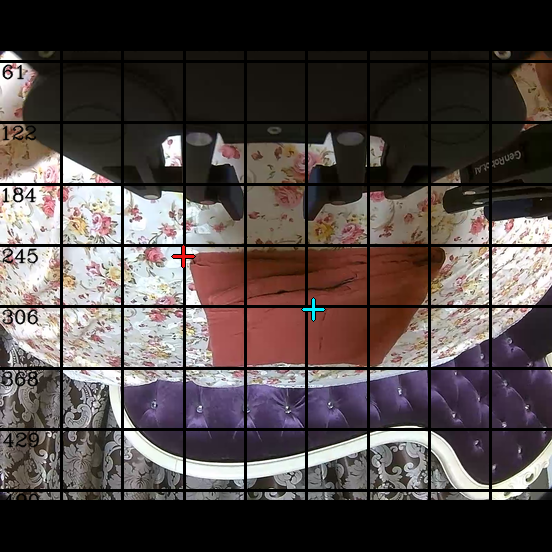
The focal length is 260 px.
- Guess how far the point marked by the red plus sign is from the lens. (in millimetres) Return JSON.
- {"result_mm": 254}
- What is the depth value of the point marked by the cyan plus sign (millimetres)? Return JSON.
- {"result_mm": 289}
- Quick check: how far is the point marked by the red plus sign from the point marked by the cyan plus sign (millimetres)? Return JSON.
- {"result_mm": 154}
